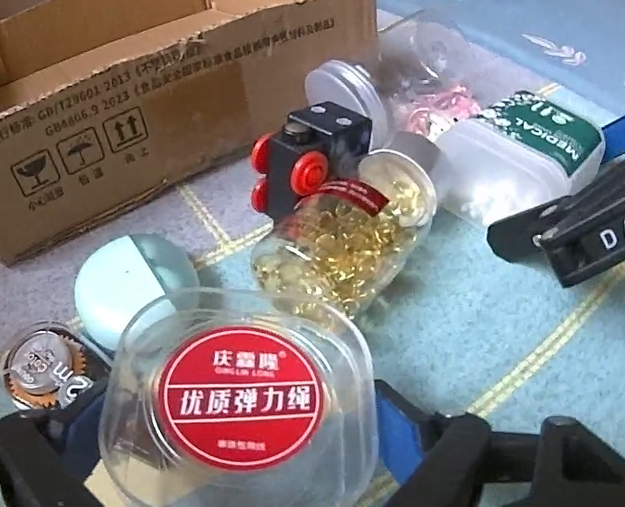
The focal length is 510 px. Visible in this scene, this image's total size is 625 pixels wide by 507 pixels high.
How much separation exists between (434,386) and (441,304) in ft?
0.13

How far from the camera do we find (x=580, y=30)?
0.72 metres

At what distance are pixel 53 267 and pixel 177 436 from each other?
0.504ft

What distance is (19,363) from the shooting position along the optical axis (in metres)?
0.17

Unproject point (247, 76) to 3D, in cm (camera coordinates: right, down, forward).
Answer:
(-3.2, -9.2, 24.9)

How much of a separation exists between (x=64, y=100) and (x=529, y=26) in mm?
774

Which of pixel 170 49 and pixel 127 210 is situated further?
pixel 127 210

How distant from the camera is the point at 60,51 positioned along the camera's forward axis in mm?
385

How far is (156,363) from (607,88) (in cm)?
68.4

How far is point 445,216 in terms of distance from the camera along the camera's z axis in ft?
0.79

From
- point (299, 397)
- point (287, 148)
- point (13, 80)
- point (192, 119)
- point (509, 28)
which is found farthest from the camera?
point (509, 28)

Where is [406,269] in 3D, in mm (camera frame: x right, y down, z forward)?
(41, 7, 218)

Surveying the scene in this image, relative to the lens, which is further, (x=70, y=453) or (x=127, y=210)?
(x=127, y=210)

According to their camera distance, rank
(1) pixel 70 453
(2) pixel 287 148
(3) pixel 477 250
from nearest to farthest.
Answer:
(1) pixel 70 453 < (2) pixel 287 148 < (3) pixel 477 250

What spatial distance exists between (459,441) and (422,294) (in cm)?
12.3

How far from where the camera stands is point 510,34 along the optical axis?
692mm

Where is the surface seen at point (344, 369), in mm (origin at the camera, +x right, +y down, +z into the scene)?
(9, 31, 132)

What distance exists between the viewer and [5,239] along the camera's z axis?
212 mm

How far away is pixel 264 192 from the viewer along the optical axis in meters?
0.22

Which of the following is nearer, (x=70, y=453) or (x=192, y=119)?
(x=70, y=453)

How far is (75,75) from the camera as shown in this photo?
36.7cm

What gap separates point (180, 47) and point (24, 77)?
255 mm

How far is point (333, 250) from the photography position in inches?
6.95
